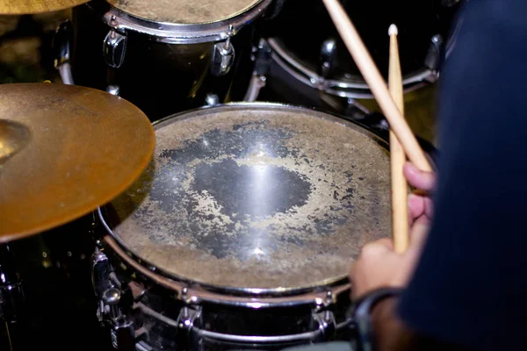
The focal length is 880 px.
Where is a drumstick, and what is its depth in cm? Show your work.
Position in the image: (397, 154)
Endpoints: (392, 25), (400, 253)
Apparent size = √((400 - 392)² + (253 - 25)²) = 228 px
Physical size ≈ 26.6 cm
Distance from the camera = focal length · physical size / apparent size = 880 · 26.6 / 228 = 102.7 cm
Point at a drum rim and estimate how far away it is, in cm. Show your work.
Position in the image: (227, 289)
Endpoints: (179, 283), (327, 112)
Apparent size = √((327 - 179)² + (283 - 112)²) = 226 px
Physical size ≈ 26.5 cm
Distance from the camera = focal length · physical size / apparent size = 880 · 26.5 / 226 = 103.2 cm
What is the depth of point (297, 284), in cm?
103.3
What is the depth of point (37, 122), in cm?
110.5
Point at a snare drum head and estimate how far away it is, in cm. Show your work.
Position in the image: (256, 196)
Endpoints: (109, 212), (388, 186)
Apparent size = √((388 - 109)² + (212 - 186)²) = 280 px
Physical size ≈ 37.0 cm
Distance from the camera = focal length · physical size / apparent size = 880 · 37.0 / 280 = 116.3 cm
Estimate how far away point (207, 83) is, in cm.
151.4
